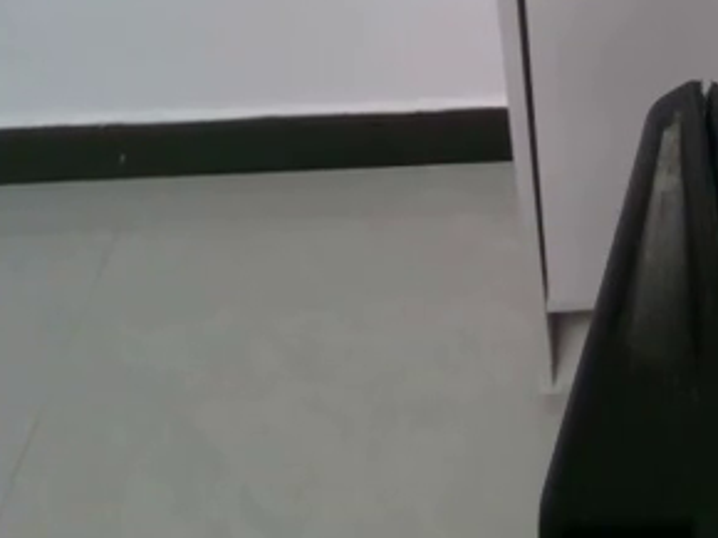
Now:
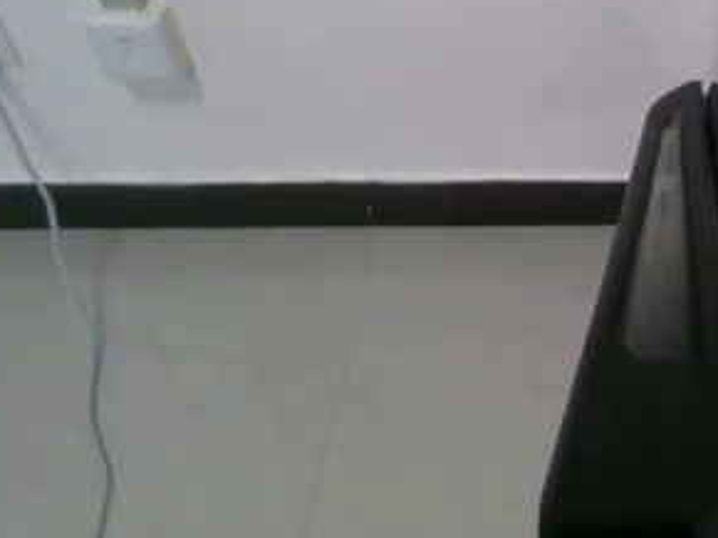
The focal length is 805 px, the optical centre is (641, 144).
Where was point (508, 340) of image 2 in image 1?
[272, 310]
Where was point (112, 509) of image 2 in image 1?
out of view
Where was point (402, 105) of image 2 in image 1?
[112, 25]
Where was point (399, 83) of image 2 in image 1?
out of view
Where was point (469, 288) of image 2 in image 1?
[232, 249]
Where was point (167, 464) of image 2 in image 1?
out of view
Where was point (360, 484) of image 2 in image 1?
[59, 497]
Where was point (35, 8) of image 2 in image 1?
out of view
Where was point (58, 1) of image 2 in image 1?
out of view
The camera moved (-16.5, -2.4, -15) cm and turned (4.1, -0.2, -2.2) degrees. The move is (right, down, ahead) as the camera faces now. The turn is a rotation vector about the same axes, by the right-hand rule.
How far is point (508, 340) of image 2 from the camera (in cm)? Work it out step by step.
Same point in image 1: (272, 310)
Lens distortion: small
Without the rotation = (272, 310) rotated by (-4.1, 0.2, 2.2) degrees = (262, 356)
Shift in x = 262 - 508 = -246 px
Pixels from centre = 262 - 641 = -379 px
Depth = (focal length * move right - pixels from centre * move ahead) / shift = (805 * (-16.5) - (-379) * (-15)) / (-246) = (-13282.5 - 5685) / (-246) = -18967.5 / (-246) = 77.1 cm
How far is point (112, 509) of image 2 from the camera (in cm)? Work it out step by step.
Same point in image 1: out of view, so can't triangulate
Depth: about 64.1 cm
